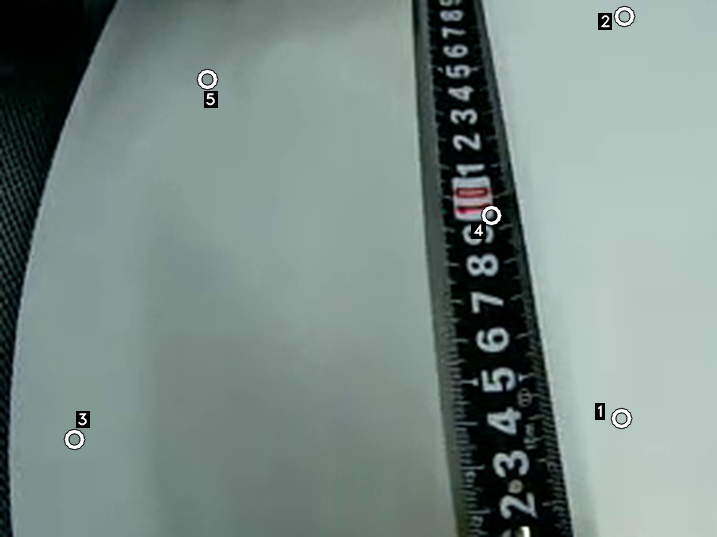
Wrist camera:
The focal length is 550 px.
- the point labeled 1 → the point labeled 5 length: 0.200 metres
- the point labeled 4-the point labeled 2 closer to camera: The point labeled 4
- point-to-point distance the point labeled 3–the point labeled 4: 0.159 metres
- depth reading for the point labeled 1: 0.119 metres
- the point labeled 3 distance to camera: 0.172 metres
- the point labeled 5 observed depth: 0.219 metres
